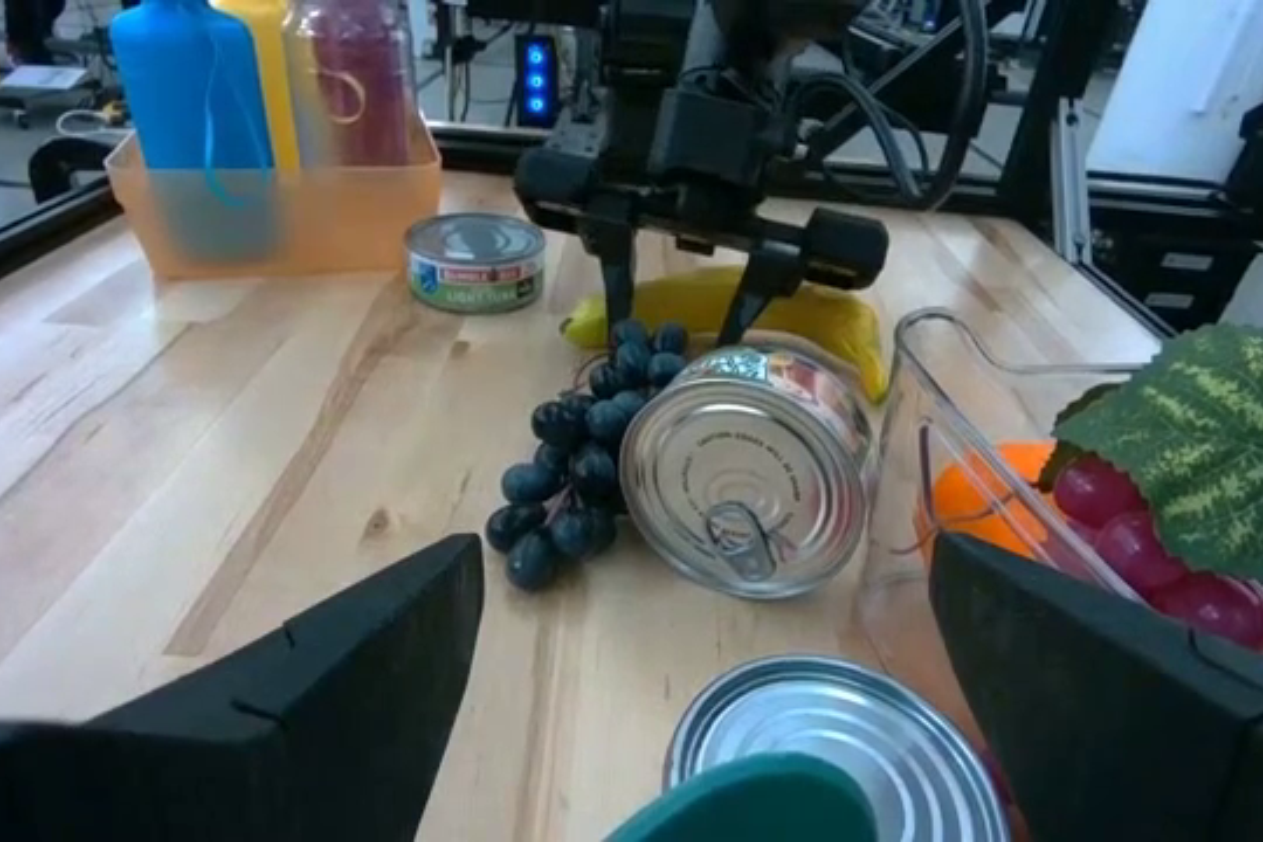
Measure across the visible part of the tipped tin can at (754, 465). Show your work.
Real span ~ 8.0 cm
Edges: (621, 458), (864, 471)
Apparent span = sqrt((864 - 621)**2 + (471 - 458)**2) = 243 px
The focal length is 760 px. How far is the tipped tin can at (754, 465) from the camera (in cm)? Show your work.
Distance from the camera = focal length * real span / apparent span = 760 * 8.0 / 243 = 25.0 cm
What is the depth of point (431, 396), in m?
0.373
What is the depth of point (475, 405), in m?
0.368
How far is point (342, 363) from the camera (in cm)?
39.3
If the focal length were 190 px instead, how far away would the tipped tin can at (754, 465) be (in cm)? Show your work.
Distance from the camera = focal length * real span / apparent span = 190 * 8.0 / 243 = 6.3 cm
